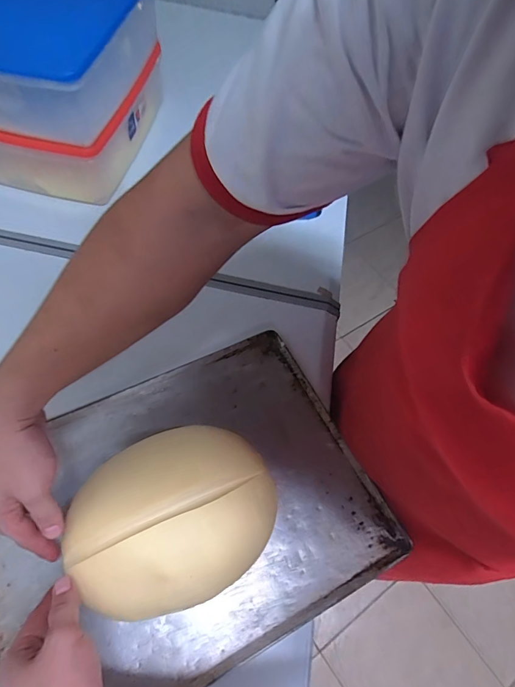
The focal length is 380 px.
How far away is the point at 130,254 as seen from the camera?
0.924ft

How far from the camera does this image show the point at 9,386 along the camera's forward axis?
283mm

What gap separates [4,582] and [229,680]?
25.1 cm

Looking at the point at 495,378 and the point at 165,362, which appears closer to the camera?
the point at 495,378

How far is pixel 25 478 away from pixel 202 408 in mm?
237

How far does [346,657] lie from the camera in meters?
1.132

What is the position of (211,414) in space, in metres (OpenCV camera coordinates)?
(-0.065, 0.103, 0.488)

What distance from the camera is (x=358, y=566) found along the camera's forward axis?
41.0 cm

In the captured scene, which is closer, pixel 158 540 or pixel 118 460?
pixel 158 540

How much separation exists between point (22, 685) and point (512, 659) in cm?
150.8

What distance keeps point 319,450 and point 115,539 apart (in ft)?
0.871

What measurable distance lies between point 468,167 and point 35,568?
49.6 centimetres

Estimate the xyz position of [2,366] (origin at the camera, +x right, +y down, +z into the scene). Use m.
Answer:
(-0.207, 0.024, 0.289)

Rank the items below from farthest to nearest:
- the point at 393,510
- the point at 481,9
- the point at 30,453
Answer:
the point at 393,510 > the point at 30,453 > the point at 481,9

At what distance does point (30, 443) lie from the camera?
289 mm

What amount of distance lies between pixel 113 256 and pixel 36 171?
1.494ft

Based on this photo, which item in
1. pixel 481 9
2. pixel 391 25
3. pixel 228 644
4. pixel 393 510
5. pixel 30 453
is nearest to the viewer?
pixel 481 9

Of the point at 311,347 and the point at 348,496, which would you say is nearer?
the point at 348,496

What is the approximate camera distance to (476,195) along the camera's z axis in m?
0.211

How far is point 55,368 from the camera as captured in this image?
0.958 ft

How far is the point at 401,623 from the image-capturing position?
1.213 m

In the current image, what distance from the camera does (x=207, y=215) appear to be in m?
0.289

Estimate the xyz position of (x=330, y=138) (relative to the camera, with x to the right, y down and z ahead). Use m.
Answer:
(0.039, -0.111, 0.238)
